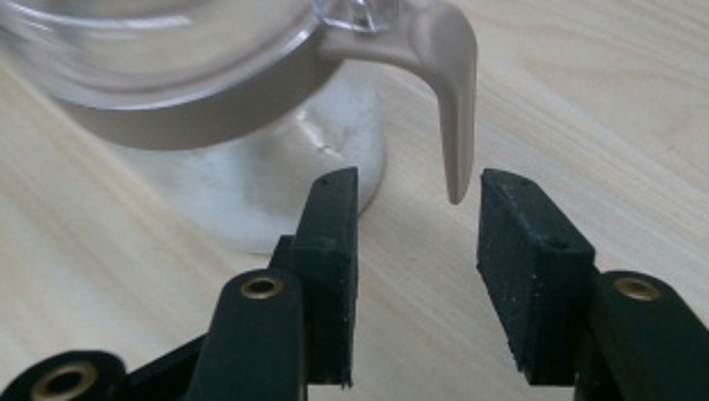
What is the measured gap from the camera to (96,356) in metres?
0.063

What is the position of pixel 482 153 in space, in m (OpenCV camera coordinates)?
(0.048, -0.017, 0.182)

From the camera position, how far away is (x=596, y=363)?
0.067 m

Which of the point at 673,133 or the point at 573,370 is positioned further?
the point at 673,133

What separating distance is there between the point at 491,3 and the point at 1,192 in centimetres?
21.7

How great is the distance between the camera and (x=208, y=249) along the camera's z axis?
18.0 cm

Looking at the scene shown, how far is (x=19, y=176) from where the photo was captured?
205 millimetres

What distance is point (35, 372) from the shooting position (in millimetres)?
60

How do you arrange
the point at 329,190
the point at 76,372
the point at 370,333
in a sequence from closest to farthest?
the point at 76,372 < the point at 329,190 < the point at 370,333

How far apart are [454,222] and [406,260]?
0.022 meters

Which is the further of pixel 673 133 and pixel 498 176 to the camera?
pixel 673 133

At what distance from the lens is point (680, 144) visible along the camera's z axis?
6.77 inches

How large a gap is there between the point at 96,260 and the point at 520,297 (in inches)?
6.29

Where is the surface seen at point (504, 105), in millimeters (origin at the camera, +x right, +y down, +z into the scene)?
(59, -37, 189)

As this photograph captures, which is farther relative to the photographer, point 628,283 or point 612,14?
point 612,14

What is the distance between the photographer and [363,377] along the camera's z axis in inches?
6.10

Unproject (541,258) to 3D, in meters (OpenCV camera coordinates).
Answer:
(0.027, 0.008, 0.071)

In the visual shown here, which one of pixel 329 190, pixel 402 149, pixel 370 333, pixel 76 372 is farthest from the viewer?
pixel 402 149

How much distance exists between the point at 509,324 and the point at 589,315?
0.016m

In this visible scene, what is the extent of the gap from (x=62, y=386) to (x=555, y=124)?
0.563 ft

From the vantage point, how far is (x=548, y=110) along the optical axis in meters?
0.185

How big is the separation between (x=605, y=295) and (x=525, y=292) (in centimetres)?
1.2

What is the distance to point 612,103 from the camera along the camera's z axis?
18.2 centimetres
